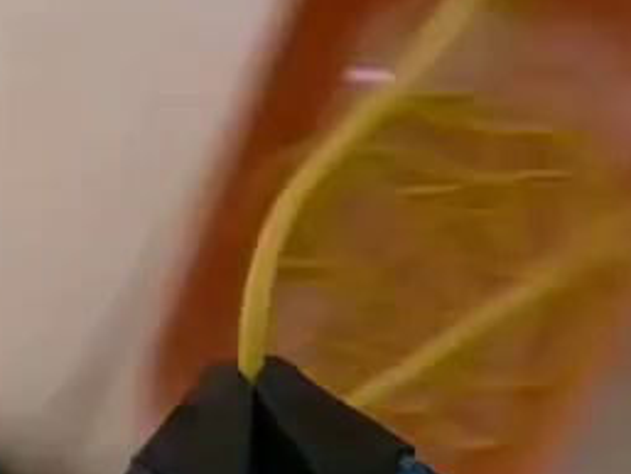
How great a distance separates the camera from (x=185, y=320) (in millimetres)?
204

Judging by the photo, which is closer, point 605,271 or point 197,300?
point 197,300

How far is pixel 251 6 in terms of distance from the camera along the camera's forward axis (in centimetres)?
24.2

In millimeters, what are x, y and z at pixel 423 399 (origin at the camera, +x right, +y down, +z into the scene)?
(30, 48, 241)

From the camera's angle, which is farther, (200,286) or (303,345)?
(303,345)

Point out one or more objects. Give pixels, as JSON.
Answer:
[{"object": "yellow rubber band", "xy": [357, 136]}]

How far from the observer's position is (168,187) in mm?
253

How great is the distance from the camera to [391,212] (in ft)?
0.78

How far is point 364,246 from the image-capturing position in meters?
0.24

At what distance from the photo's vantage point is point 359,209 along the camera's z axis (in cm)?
23.8

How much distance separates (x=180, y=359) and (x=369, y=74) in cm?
9.7

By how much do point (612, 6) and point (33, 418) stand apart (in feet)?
0.72

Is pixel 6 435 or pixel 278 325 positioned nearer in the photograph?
pixel 278 325

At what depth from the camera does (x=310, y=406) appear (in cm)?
8.8

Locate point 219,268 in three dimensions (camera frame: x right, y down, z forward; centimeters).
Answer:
(-2.6, 0.9, 21.1)

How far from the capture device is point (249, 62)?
0.802 ft

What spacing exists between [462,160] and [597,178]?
0.04m

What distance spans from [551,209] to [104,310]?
5.55 inches
